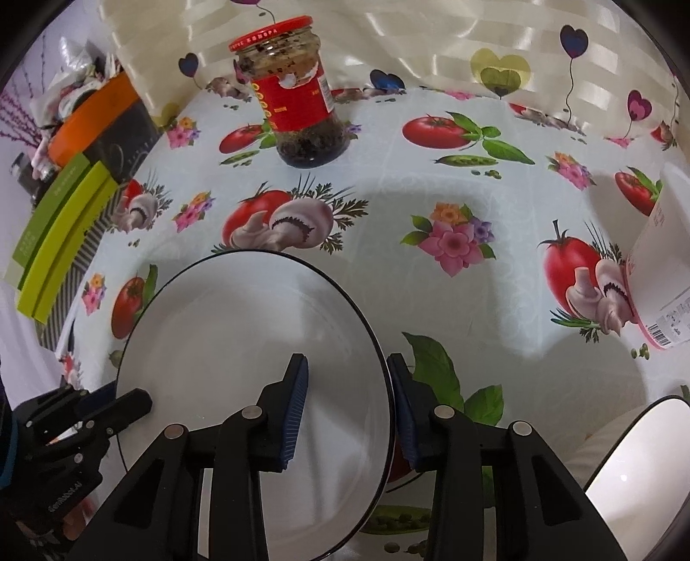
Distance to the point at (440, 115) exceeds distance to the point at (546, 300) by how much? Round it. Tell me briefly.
Roughly 4 in farther from the camera.

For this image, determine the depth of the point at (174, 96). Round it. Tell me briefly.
I'd say 10 in.

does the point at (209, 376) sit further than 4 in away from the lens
yep

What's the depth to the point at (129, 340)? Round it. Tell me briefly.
Maybe 5 in.

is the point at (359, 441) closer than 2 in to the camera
nope

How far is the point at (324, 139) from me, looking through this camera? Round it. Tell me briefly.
About 8 in from the camera.

